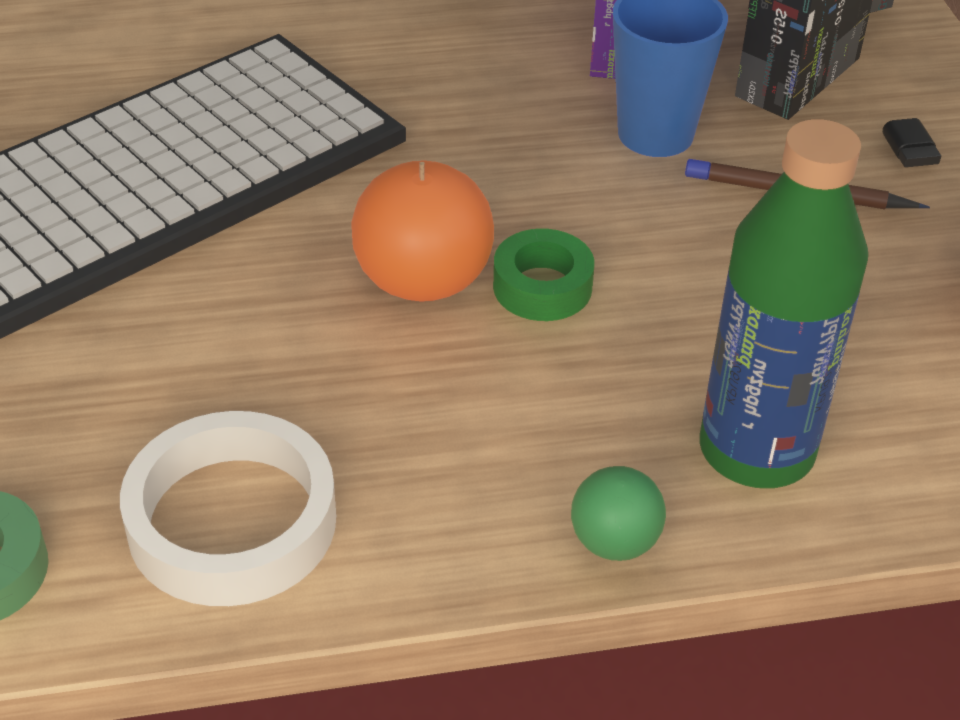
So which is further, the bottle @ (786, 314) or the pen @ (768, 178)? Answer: pen
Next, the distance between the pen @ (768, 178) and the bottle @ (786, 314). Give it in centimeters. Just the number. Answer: 25.2
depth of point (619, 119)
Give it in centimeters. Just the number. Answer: 91.4
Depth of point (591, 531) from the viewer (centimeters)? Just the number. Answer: 67.5
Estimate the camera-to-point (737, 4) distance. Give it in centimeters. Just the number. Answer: 103.6
